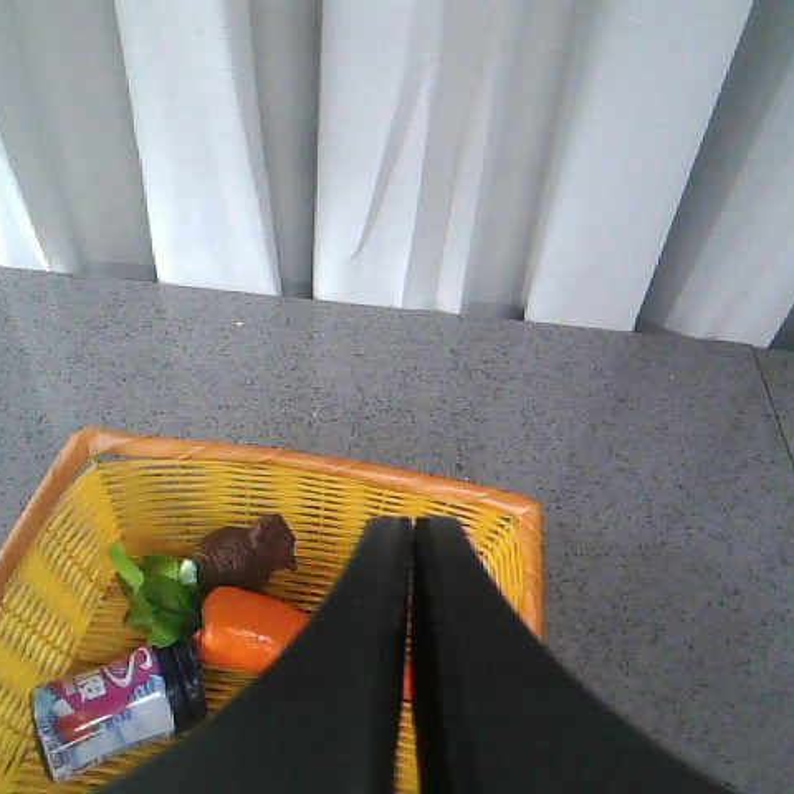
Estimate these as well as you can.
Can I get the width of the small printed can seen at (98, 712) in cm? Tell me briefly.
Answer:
Just about 4.1 centimeters.
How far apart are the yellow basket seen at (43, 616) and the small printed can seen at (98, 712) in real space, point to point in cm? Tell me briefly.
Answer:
Around 6.9 centimeters.
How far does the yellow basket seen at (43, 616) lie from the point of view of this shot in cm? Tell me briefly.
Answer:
I'd estimate 44.2 centimeters.
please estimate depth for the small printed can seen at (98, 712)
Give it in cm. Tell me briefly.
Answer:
I'd estimate 40.2 centimeters.
